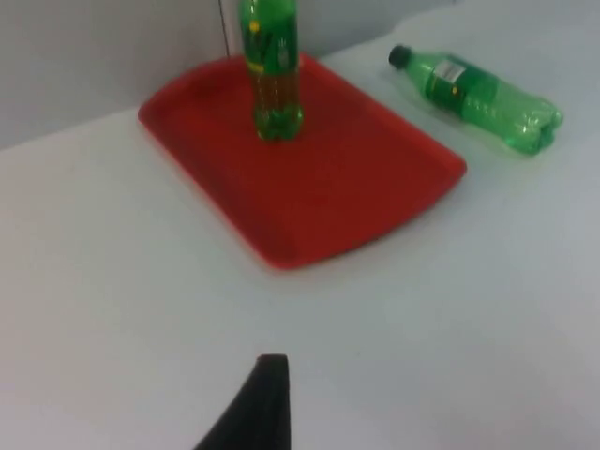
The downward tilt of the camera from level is 44°.
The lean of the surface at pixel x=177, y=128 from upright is 88°.
